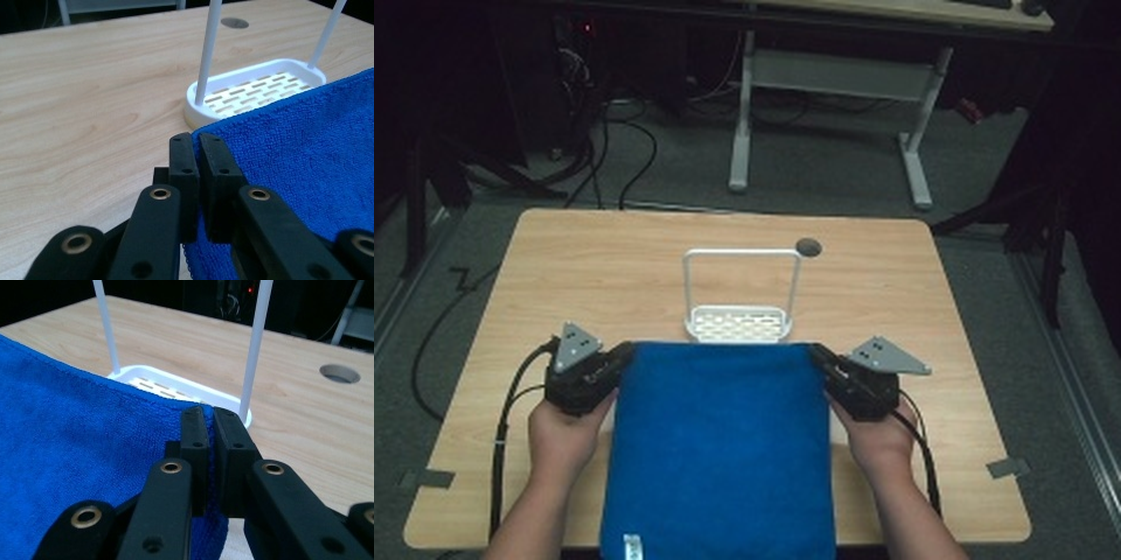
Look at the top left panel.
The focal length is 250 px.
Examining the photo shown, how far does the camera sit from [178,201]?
6.7cm

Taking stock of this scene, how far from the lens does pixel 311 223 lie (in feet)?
0.52

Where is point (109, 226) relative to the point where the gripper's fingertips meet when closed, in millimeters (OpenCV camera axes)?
(-55, 52, 55)

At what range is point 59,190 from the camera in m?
0.18

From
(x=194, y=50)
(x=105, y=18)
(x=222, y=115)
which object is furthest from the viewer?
(x=105, y=18)

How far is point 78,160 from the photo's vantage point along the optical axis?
0.20m

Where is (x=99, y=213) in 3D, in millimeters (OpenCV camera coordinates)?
(-62, 52, 175)

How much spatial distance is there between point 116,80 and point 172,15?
22.1 centimetres

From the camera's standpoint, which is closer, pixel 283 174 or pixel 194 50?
pixel 283 174

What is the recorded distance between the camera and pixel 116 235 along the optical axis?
6.6 centimetres

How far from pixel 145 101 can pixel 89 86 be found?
67 mm

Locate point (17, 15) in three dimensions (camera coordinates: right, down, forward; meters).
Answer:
(-0.834, -0.611, 1.180)

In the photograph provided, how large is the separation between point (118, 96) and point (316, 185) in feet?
0.66

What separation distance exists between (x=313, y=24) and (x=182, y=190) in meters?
0.51

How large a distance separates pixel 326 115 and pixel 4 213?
219 millimetres

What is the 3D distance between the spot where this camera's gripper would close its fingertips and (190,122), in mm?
132

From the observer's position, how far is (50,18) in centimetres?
162.2

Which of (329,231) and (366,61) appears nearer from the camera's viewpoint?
(329,231)

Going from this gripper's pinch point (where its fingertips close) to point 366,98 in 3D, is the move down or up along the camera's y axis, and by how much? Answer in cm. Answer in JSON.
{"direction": "up", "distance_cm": 3.5}

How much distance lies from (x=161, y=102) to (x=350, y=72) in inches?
10.59

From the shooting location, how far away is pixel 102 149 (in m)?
0.21

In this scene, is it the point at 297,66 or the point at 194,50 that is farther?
the point at 194,50

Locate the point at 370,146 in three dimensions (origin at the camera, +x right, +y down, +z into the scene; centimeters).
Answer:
(12.5, 0.4, 18.2)

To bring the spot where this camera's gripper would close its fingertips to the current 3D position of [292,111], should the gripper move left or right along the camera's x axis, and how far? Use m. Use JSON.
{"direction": "right", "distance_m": 0.054}

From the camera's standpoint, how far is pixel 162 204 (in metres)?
0.07

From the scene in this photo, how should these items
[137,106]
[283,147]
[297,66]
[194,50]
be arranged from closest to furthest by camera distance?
[283,147] < [137,106] < [297,66] < [194,50]

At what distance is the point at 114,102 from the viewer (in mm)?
262
